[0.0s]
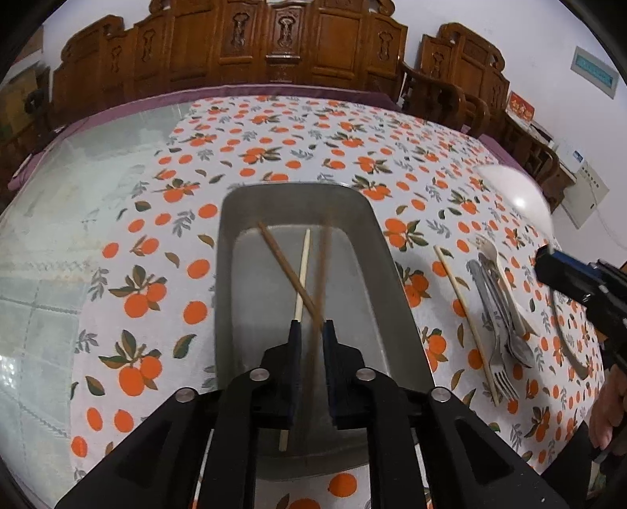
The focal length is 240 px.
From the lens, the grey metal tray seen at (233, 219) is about 202 mm away.
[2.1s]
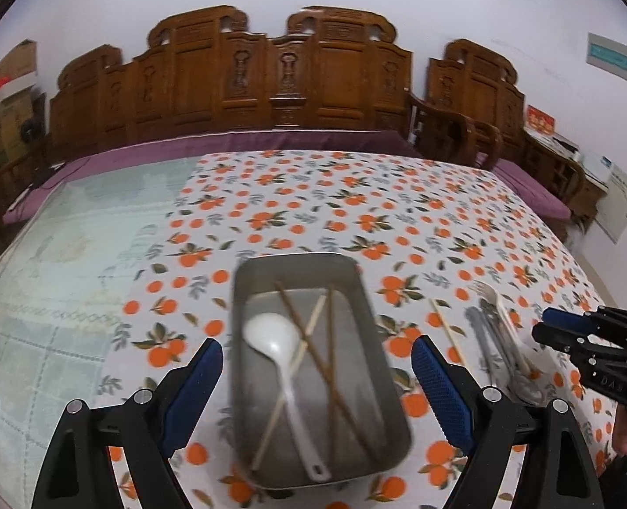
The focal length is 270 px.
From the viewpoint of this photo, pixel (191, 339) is 249 mm away.
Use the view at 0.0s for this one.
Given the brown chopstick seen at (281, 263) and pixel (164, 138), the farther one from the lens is pixel (164, 138).
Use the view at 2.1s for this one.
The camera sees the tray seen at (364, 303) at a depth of 243 mm.
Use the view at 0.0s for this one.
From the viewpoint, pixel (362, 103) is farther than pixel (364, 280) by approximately 657 mm.
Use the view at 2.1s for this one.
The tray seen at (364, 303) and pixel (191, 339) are 179 mm apart.
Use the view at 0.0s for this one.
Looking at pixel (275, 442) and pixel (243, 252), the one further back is pixel (243, 252).
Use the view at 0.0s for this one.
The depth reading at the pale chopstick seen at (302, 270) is 213 mm.
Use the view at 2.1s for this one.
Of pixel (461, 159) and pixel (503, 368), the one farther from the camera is pixel (461, 159).
